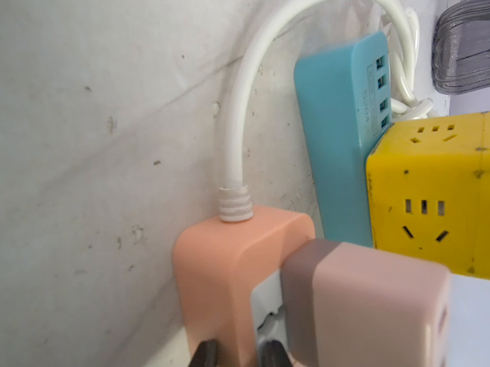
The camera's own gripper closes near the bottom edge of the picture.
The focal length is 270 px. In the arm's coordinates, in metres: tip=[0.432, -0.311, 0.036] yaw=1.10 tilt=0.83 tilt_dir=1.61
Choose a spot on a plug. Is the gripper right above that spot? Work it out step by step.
Plug: at (365, 299)
Spot straight below the gripper: (242, 356)
Error right in the picture ≈ 0.019 m
Error up in the picture ≈ 0.025 m
Picture right, in the arm's axes = (cos(yaw), sin(yaw)) = (cos(1.10), sin(1.10)) = (0.454, 0.891)
Picture up, in the arm's axes = (-sin(yaw), cos(yaw)) = (-0.891, 0.454)
Move = error right * picture right + error up * picture up = 0.019 * (0.454, 0.891) + 0.025 * (-0.891, 0.454) = (-0.014, 0.028) m
Target = tip + move = (0.432, -0.311) + (-0.014, 0.028) = (0.418, -0.283) m
Length of the move = sqrt((-0.014)^2 + 0.028^2) = 0.031 m
Lined up (within 0.02 m)? 0.031 >= 0.02, so no
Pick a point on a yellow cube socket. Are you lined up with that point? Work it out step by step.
Yellow cube socket: at (451, 170)
Spot straight below the gripper: (242, 356)
Error right in the picture ≈ 0.089 m
Error up in the picture ≈ 0.062 m
Picture right, in the arm's axes = (cos(yaw), sin(yaw)) = (cos(1.10), sin(1.10)) = (0.454, 0.891)
Picture up, in the arm's axes = (-sin(yaw), cos(yaw)) = (-0.891, 0.454)
Move = error right * picture right + error up * picture up = 0.089 * (0.454, 0.891) + 0.062 * (-0.891, 0.454) = (-0.015, 0.107) m
Target = tip + move = (0.432, -0.311) + (-0.015, 0.107) = (0.417, -0.204) m
Length of the move = sqrt((-0.015)^2 + 0.107^2) = 0.108 m
Lined up (within 0.02 m)? 0.108 >= 0.02, so no
